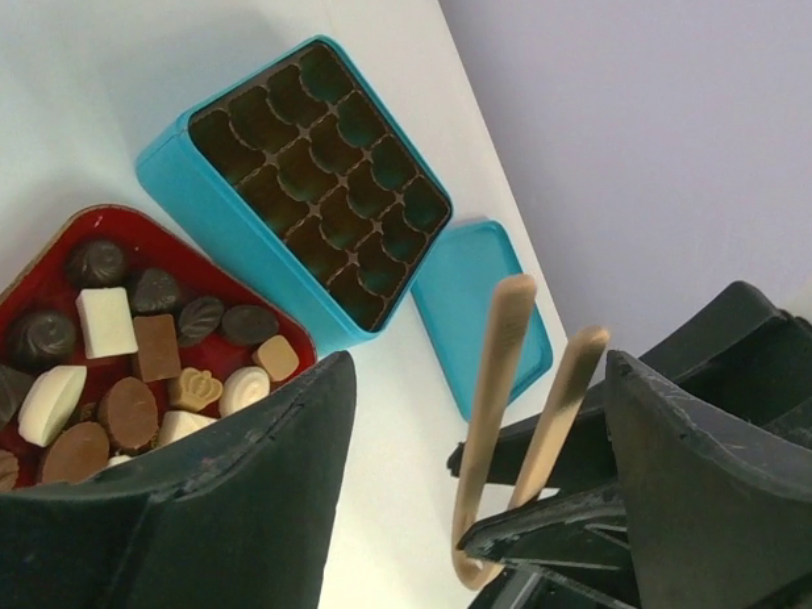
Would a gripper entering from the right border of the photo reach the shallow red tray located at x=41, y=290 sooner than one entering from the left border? No
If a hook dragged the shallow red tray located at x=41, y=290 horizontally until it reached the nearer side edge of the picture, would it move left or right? Left
